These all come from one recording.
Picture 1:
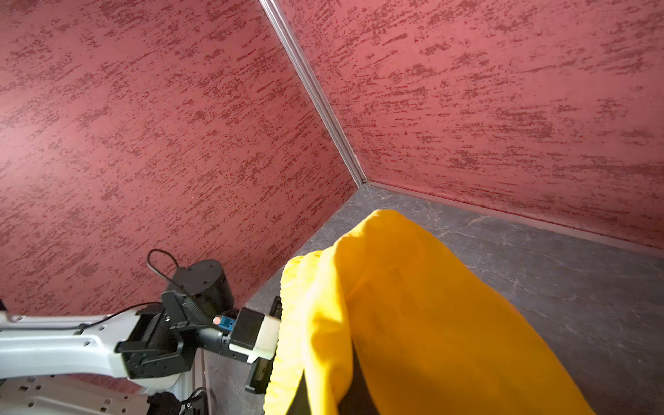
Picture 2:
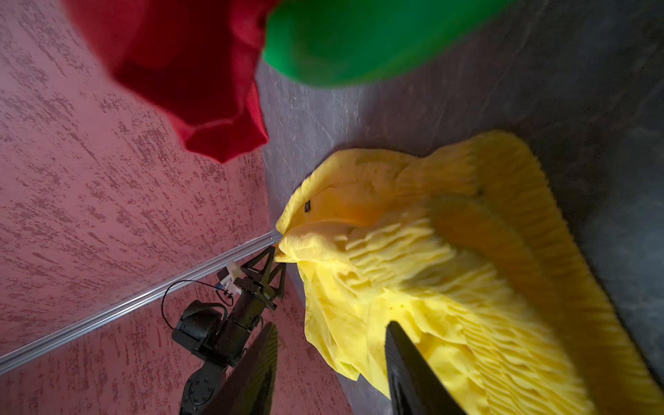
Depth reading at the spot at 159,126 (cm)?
40.9
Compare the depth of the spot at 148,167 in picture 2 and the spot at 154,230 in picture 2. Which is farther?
spot at 154,230 in picture 2
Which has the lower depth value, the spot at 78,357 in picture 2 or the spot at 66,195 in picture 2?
spot at 66,195 in picture 2
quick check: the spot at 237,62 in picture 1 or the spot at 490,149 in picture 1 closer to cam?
spot at 490,149 in picture 1
